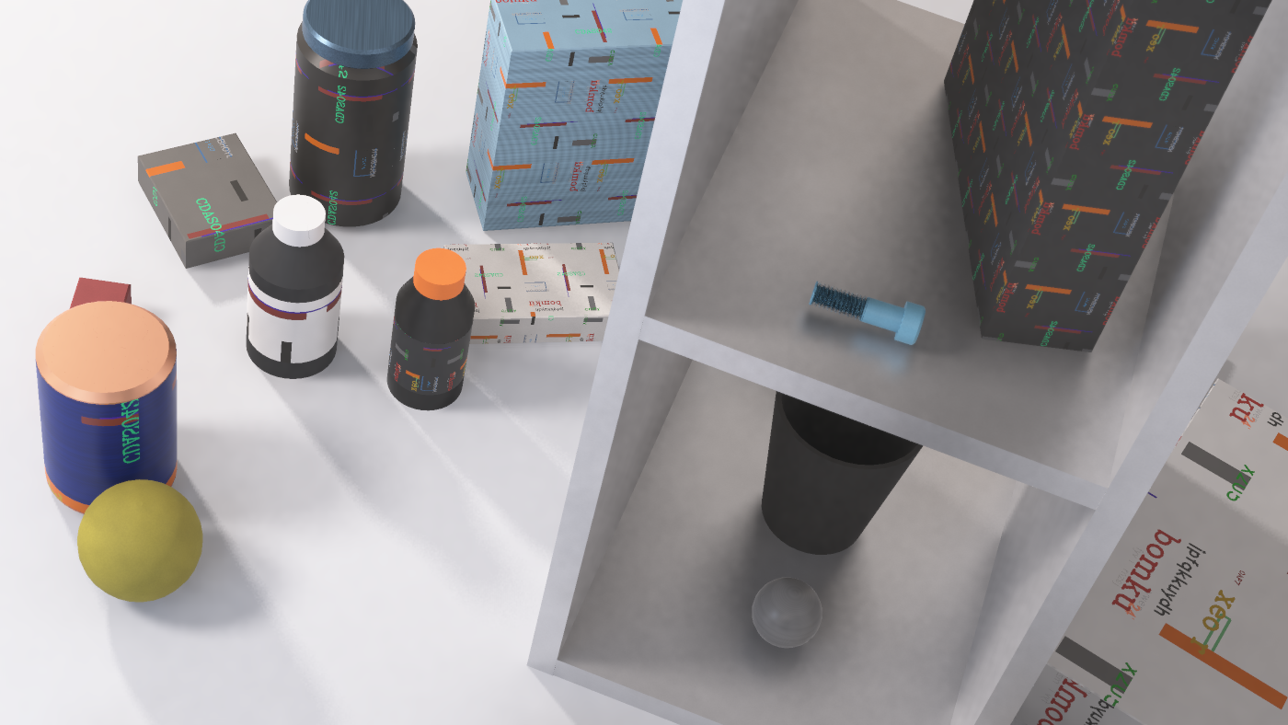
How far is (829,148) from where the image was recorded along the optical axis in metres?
0.98

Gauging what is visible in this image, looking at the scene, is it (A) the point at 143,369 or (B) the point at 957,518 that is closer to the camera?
(A) the point at 143,369

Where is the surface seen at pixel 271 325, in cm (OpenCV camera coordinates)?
(-22.3, -2.2, 118.2)

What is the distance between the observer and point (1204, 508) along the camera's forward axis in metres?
1.20

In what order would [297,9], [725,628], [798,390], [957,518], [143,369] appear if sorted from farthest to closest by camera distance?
[297,9], [957,518], [725,628], [143,369], [798,390]

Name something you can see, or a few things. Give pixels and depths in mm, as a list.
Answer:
- can (106,400): 1046 mm
- box (539,291): 1266 mm

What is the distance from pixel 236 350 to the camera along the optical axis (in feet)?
4.01

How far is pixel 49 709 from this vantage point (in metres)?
1.04

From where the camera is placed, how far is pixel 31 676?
1051 mm

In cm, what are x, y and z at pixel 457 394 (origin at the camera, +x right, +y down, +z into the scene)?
(-11.6, 2.0, 122.5)

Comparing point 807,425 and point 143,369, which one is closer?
point 143,369

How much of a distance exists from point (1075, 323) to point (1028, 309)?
0.03 metres

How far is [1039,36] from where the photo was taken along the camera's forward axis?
88.1cm

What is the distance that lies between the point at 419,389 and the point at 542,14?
0.25m

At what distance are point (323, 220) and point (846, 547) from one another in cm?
36.6

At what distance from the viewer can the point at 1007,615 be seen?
1.04 m

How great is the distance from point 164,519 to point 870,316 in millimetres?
407

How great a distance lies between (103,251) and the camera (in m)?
1.26
